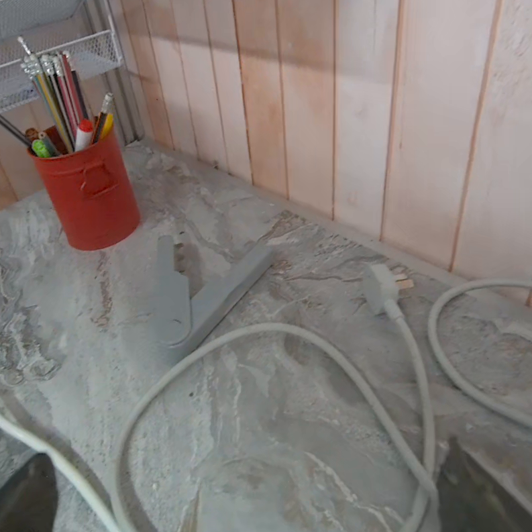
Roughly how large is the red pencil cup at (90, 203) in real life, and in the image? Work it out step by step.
Real size: about 10.8 cm
Opposite edges: (76, 152), (103, 247)
Size in pixels = sqrt((103 - 76)^2 + (247 - 152)^2) = 99 px
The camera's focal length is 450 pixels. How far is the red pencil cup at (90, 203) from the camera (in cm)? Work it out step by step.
Distance = focal length * real size / size in pixels = 450 * 10.8 / 99 = 49.1 cm
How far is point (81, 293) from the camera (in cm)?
46.6
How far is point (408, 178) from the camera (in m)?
0.43
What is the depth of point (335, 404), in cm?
32.8
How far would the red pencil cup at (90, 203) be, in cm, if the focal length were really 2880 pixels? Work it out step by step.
Distance = focal length * real size / size in pixels = 2880 * 10.8 / 99 = 314.2 cm
